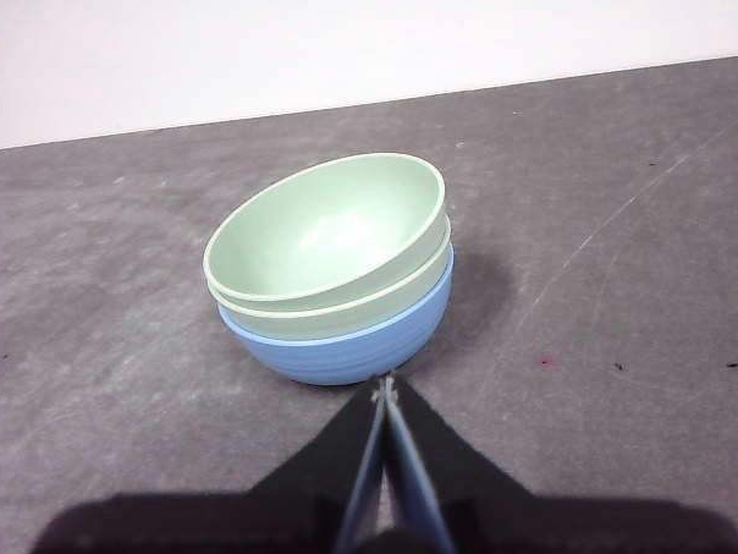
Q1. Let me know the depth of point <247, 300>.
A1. It's roughly 256 mm from the lens.

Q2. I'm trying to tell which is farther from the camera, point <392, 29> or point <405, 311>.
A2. Probably point <392, 29>.

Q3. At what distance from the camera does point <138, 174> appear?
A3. Point <138, 174> sits about 706 mm away.

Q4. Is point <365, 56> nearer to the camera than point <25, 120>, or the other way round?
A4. Should be point <365, 56>.

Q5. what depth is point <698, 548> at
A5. I'd say 52 mm.

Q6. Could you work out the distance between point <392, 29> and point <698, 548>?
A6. That's roughly 750 mm.

